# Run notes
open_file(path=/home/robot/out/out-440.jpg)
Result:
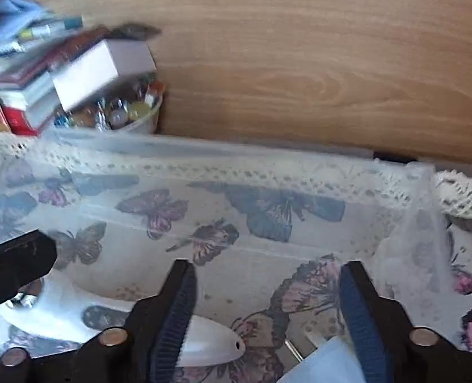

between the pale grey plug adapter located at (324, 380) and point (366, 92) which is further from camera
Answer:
point (366, 92)
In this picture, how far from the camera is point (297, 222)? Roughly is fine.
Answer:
~24 centimeters
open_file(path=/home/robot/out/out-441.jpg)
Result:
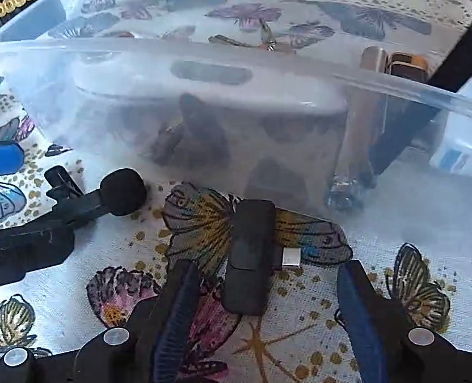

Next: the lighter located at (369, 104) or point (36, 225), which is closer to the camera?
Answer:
the lighter located at (369, 104)
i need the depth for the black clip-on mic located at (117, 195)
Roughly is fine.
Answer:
~14 centimeters
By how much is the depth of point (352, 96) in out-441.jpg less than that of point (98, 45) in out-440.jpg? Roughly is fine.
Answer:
18 centimeters
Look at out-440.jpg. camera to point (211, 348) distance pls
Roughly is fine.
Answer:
~16 centimeters
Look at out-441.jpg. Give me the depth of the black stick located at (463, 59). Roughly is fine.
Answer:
~6 centimeters
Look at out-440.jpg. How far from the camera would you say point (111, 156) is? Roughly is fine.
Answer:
~28 centimeters
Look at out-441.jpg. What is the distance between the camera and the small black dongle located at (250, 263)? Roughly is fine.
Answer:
~12 centimeters
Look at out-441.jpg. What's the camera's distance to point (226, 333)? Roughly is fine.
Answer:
~11 centimeters
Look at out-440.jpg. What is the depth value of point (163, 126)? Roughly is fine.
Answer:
~37 centimeters
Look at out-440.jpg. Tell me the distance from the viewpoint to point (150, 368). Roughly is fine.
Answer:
~7 centimeters
